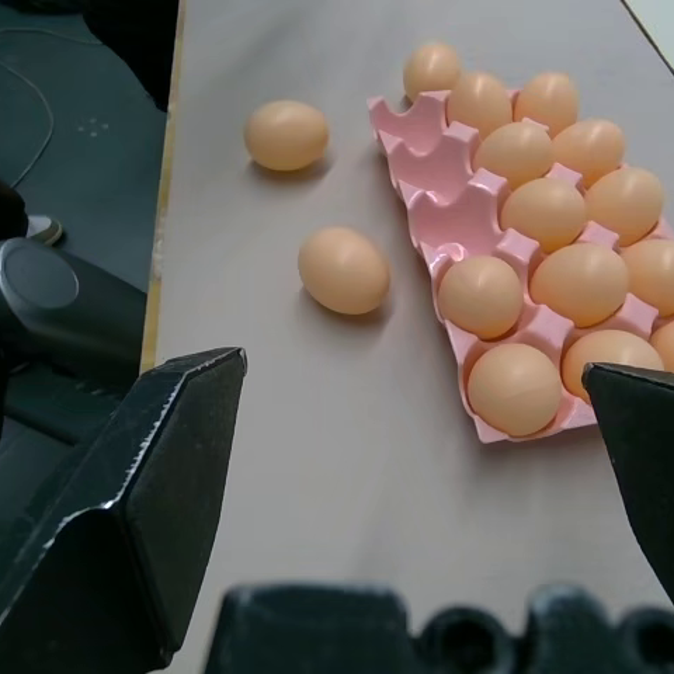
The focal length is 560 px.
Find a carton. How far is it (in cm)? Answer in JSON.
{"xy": [431, 167], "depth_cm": 32.4}
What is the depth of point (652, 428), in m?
0.081
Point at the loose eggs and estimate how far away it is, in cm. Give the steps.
Pixel: (343, 271)
Opposite edges: (299, 271), (389, 271)
Size in the image = 389 − 299 = 90 px
Real size ≈ 4.3 cm
Depth = focal length × real size ÷ size in the image = 560 × 4.3 ÷ 90 = 26.8 cm
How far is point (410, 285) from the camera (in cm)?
29.7
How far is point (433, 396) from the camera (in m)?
0.260
